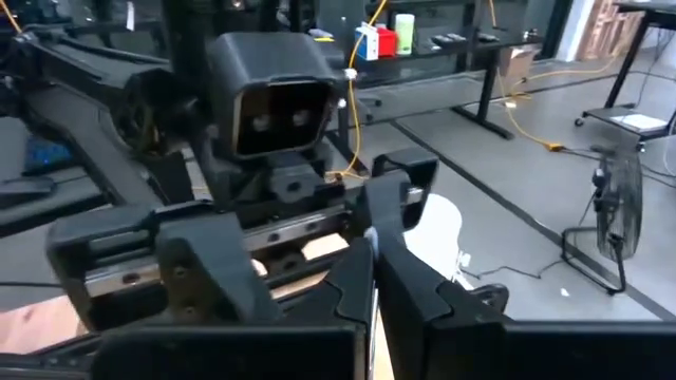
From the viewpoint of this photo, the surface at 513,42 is 8 feet away.
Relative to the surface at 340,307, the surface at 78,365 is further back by 1 foot.
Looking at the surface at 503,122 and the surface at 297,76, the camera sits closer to the surface at 297,76.
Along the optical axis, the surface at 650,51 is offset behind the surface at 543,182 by 5 feet.
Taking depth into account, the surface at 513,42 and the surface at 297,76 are 9 feet apart.
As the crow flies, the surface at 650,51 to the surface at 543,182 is 9 feet.
